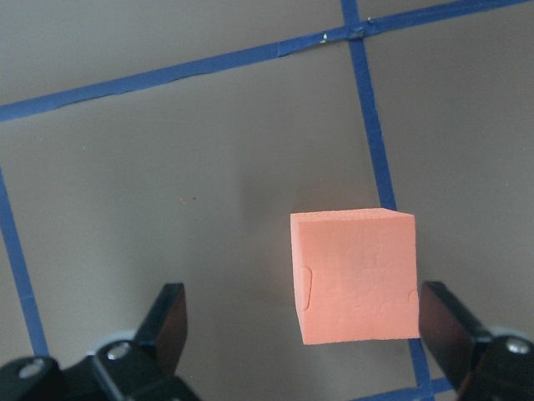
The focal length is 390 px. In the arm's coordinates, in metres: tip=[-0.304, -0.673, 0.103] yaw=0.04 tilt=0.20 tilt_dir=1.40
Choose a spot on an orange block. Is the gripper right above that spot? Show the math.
Orange block: pixel (355, 271)
Where the gripper would land: (295, 276)
Gap right in the picture ~ 0.029 m
Gap up in the picture ~ 0.003 m
Picture right, in the arm's axes = (cos(yaw), sin(yaw)) = (cos(0.04), sin(0.04)) = (0.999, 0.040)
Picture up, in the arm's axes = (-sin(yaw), cos(yaw)) = (-0.040, 0.999)
Move = gap right * picture right + gap up * picture up = 0.029 * (0.999, 0.040) + 0.003 * (-0.040, 0.999) = (0.029, 0.004) m
Goal = tip + move = (-0.304, -0.673) + (0.029, 0.004) = (-0.275, -0.669) m
Distance to move = sqrt(0.029**2 + 0.004**2) = 0.029 m
Lined up (within 0.02 m)? 0.029 >= 0.02, so no
